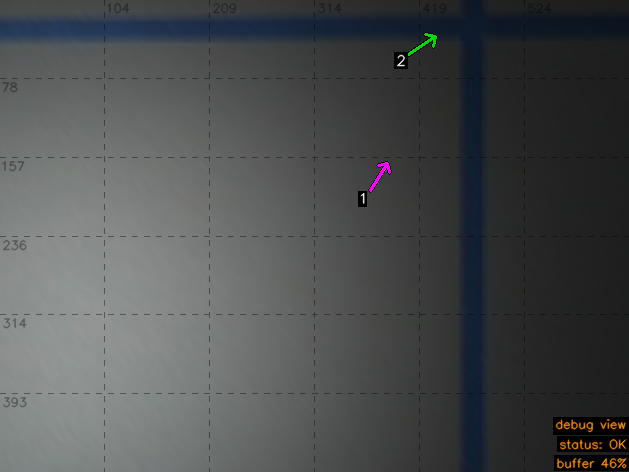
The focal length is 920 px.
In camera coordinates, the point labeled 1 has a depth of 40 centimetres.
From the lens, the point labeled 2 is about 40 centimetres away.
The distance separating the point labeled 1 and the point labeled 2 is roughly 6 centimetres.
